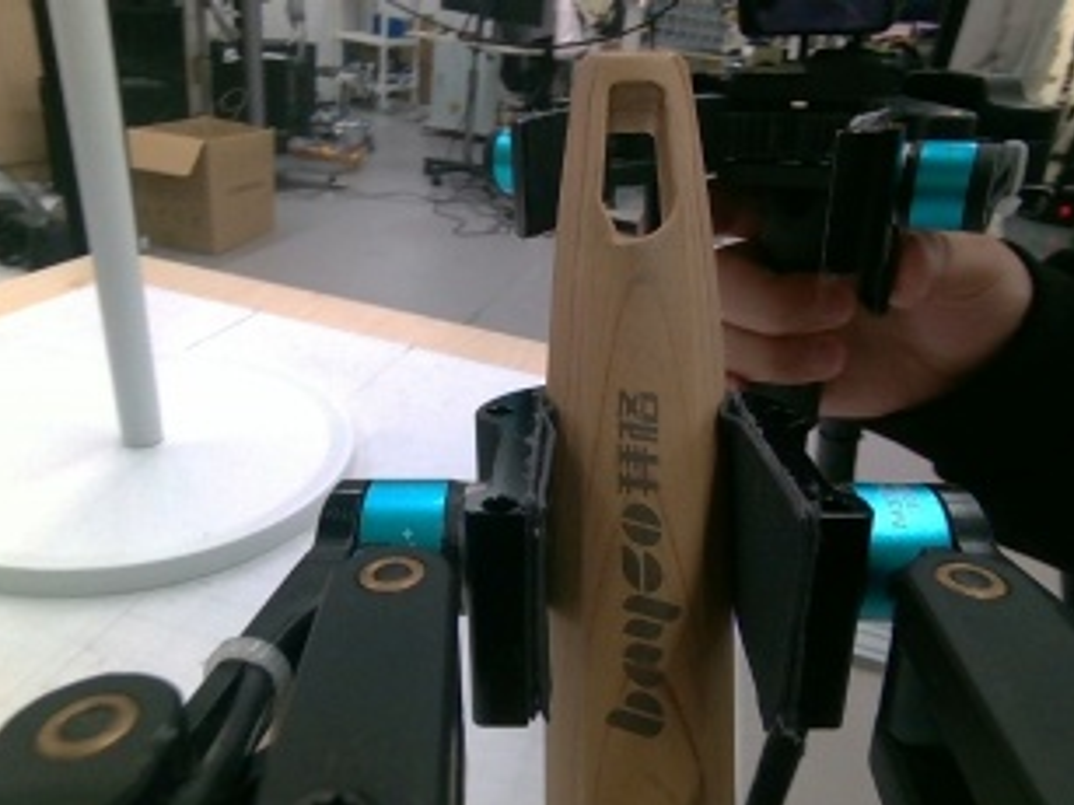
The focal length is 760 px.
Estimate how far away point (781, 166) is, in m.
0.187
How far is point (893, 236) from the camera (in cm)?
15.5
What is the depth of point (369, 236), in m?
2.867
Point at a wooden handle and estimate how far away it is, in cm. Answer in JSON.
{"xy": [638, 750], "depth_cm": 7.8}
